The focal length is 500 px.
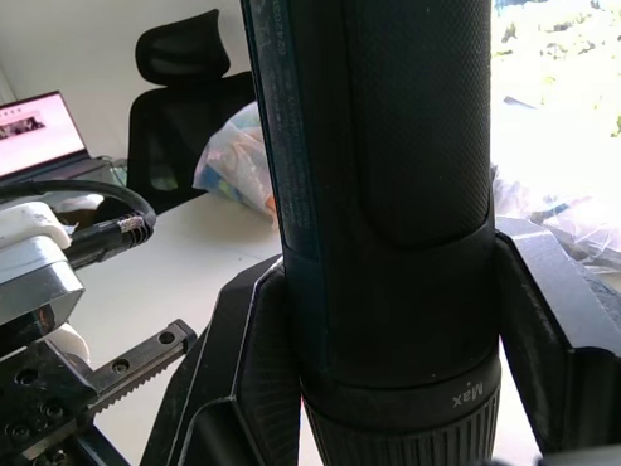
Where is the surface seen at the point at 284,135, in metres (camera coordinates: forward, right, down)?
(0.071, -0.004, -0.014)

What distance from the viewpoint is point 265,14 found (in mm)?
66

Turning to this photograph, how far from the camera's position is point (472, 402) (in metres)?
0.08

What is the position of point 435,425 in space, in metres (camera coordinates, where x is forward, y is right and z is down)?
(0.081, 0.021, 0.032)

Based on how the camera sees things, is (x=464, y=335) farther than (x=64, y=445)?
No

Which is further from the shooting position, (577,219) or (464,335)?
(577,219)

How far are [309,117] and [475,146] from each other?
0.96 inches

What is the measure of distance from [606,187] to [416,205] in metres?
0.40

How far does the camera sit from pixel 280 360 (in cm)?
8.0

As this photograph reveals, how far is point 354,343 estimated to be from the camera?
0.253 feet

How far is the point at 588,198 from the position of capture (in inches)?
14.91

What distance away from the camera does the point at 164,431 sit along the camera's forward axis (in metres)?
0.06

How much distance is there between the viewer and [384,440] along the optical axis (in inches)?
3.23

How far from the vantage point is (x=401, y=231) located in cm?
6.9

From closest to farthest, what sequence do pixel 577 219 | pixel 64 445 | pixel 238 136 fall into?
pixel 64 445 < pixel 577 219 < pixel 238 136

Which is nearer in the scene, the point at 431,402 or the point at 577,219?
the point at 431,402

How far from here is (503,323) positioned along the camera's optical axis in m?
0.08

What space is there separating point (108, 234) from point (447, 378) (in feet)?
0.39

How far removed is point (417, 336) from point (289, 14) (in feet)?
0.16

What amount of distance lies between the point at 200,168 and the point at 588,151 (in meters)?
0.55

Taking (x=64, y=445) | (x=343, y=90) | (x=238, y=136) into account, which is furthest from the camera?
(x=238, y=136)

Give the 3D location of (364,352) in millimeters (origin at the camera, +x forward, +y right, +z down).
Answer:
(77, 9, 19)
